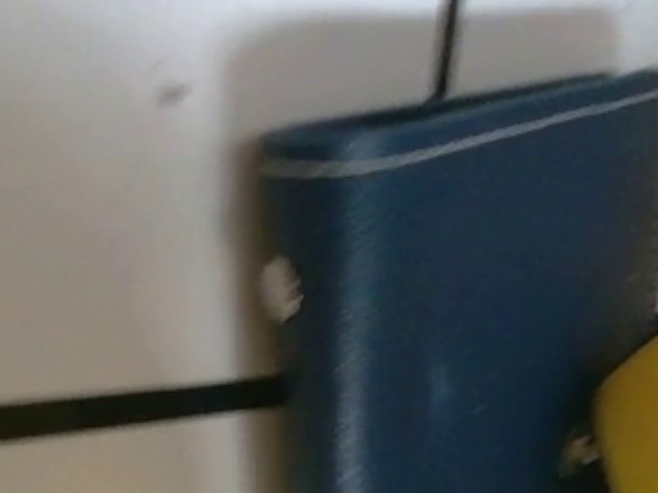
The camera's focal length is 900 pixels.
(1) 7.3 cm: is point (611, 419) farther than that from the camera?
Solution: Yep
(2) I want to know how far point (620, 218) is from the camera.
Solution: 12.8 cm
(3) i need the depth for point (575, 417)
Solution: 12.9 cm
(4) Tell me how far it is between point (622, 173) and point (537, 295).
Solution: 2.4 cm
